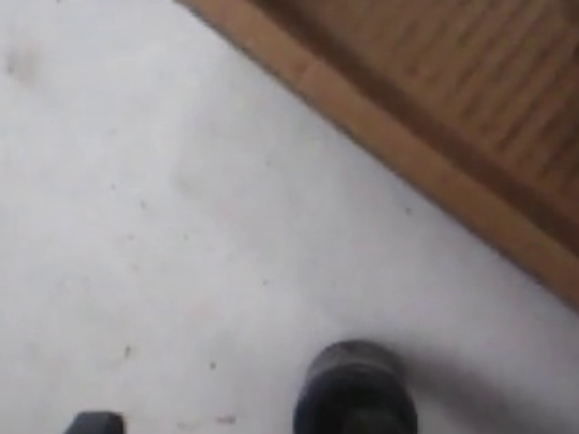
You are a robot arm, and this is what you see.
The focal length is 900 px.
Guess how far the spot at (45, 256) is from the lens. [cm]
Roughly 16.7 centimeters
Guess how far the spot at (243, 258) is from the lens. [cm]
Roughly 16.4 centimeters
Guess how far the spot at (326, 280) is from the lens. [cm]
Roughly 16.3 centimeters
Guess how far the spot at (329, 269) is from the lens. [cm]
Roughly 16.3 centimeters
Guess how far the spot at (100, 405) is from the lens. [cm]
Roughly 16.6 centimeters
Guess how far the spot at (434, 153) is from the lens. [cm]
Roughly 12.3 centimeters
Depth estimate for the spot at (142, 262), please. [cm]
Roughly 16.5 centimeters
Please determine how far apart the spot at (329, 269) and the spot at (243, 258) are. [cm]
Roughly 1.6 centimeters
